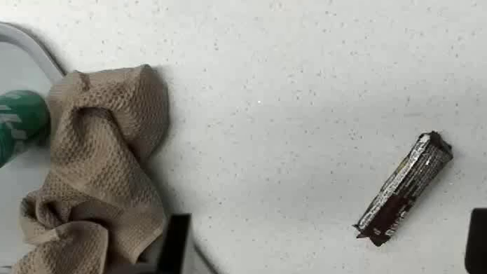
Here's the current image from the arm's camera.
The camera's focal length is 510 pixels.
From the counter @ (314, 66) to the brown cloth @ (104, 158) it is 21.3 cm.
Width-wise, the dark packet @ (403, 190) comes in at 3.5 cm.
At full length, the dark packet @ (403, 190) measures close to 12.3 cm.
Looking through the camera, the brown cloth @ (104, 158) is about 46.2 cm away.
